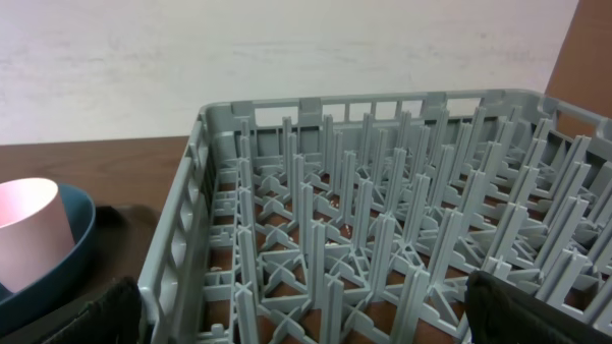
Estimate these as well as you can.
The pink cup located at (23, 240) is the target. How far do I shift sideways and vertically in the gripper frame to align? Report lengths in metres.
0.211 metres to the left, 0.076 metres down
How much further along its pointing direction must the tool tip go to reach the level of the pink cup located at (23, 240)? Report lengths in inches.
about 5.4 inches
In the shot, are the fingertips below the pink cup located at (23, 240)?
yes
